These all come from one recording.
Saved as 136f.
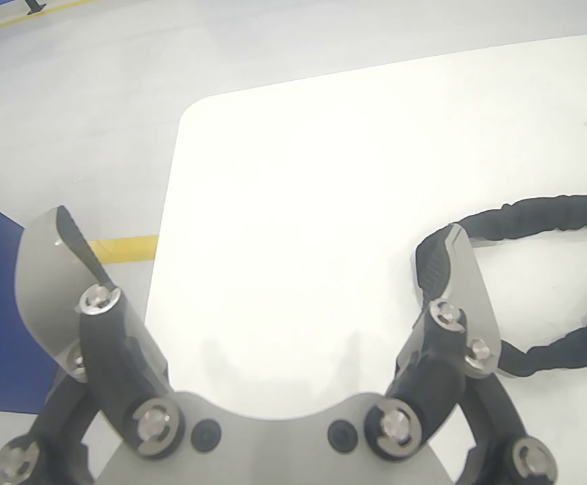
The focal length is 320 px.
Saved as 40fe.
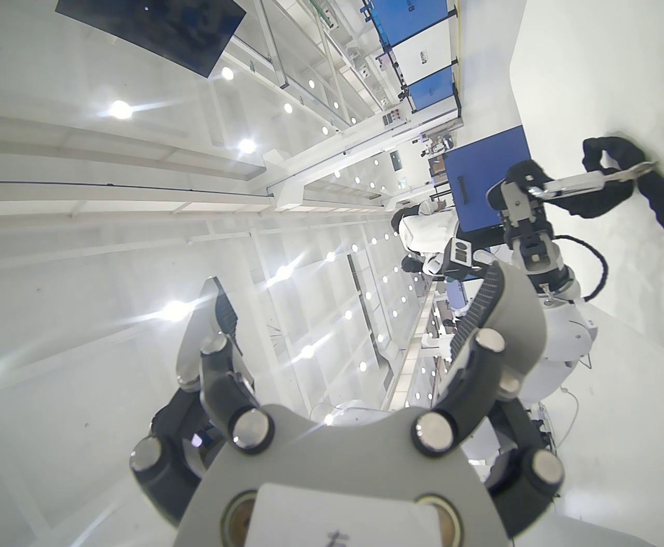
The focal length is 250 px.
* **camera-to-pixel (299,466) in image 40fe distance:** 2.5 in
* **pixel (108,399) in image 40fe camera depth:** 93.0 in
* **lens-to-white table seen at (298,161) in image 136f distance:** 15.7 in
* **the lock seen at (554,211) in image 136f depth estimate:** 11.9 in
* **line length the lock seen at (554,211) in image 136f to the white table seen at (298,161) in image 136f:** 10.6 in
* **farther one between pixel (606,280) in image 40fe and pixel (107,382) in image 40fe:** pixel (107,382) in image 40fe
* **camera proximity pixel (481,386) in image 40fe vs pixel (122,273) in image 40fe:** pixel (481,386) in image 40fe
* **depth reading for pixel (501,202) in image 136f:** 13.3 in
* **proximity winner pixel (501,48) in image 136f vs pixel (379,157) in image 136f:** pixel (379,157) in image 136f
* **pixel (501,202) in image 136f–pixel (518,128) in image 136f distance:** 4.7 in
